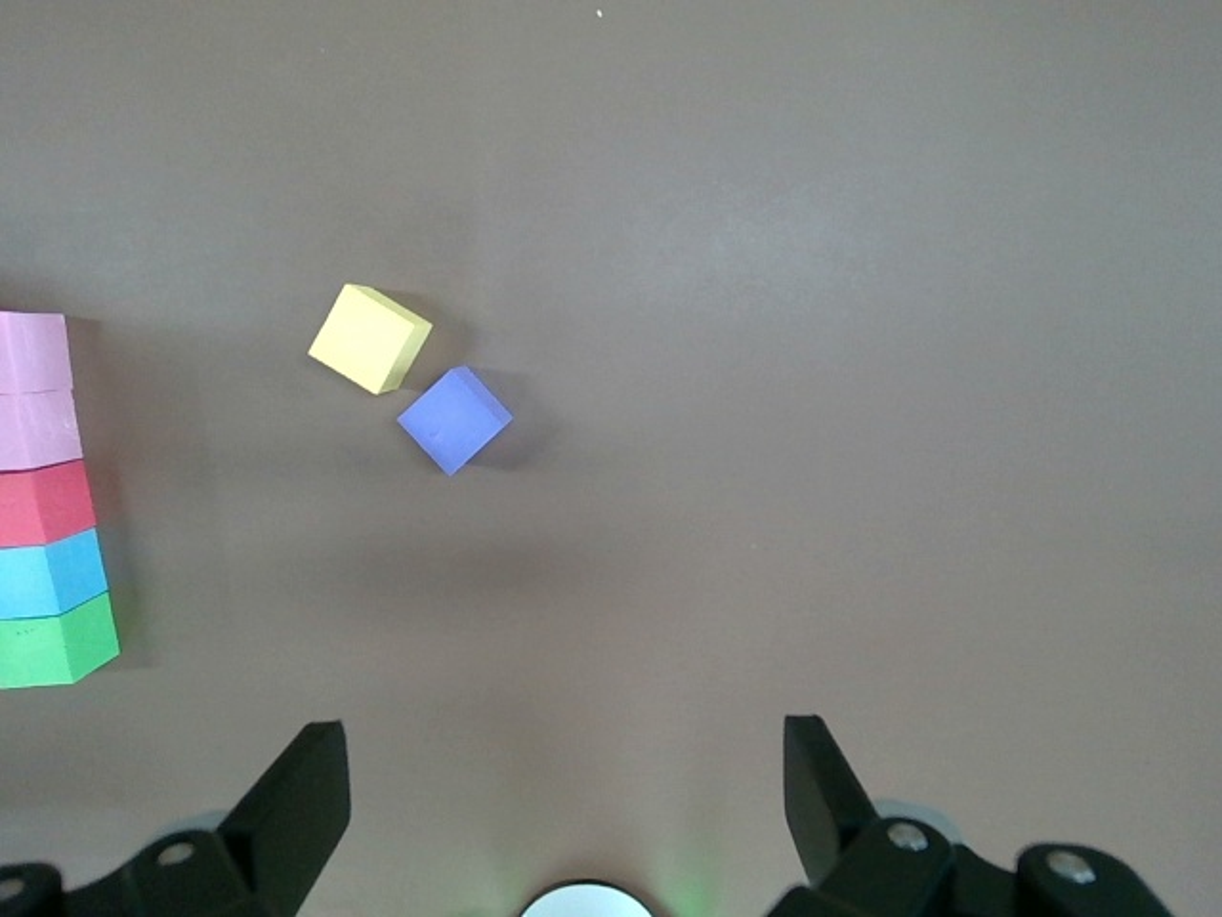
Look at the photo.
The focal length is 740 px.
<question>If a crop box centered on the pink block at <35, 363> were slid until it was centered on the purple block at <455, 419>, would it slide right or left?</question>
<answer>right</answer>
<question>Which direction word would guide someone correctly about where the pink block at <35, 363> is relative to the purple block at <455, 419>, right or left?</question>
<answer>left</answer>
<question>Suppose two copies of the yellow block at <371, 339> slid sideways at the same speed in opposite directions. Which way, left or right, is the one that exits the photo first going?</question>
<answer>left</answer>
